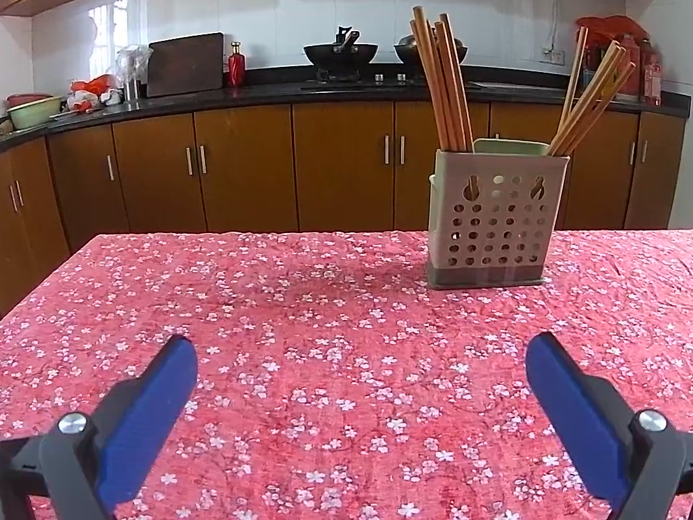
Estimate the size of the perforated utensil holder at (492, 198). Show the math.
Actual size ≈ 15.5 cm
Edges: (494, 286), (500, 139)
Size in the image = sqrt((500 - 494)^2 + (286 - 139)^2) = 147 px
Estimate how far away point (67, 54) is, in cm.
168.9
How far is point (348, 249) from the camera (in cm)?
48.8
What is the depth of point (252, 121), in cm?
140.8
